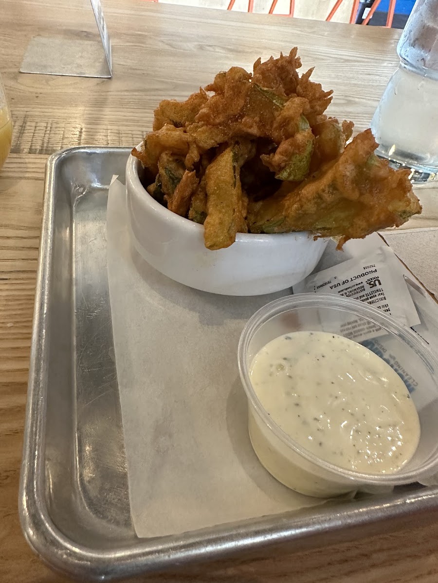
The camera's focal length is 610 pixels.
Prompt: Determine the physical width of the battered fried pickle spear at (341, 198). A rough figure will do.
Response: 3 cm or so.

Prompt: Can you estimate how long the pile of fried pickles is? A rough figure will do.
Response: Looks like 13 cm.

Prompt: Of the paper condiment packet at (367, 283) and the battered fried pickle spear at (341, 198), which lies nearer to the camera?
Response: Going with the battered fried pickle spear.

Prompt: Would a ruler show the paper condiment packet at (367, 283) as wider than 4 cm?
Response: yes

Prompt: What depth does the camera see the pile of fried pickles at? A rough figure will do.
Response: The depth is 28 cm.

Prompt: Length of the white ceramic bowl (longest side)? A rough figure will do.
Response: It's about 9 cm long.

